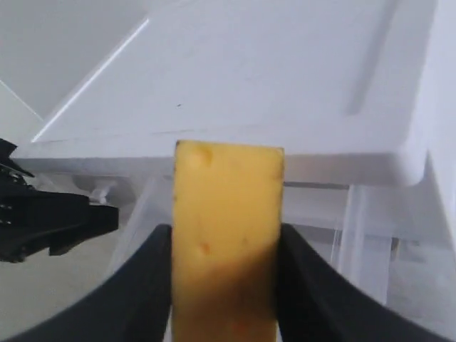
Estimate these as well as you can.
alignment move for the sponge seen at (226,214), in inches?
0.0 to the right, 0.8 up
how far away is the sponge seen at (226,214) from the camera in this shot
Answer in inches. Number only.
4.0
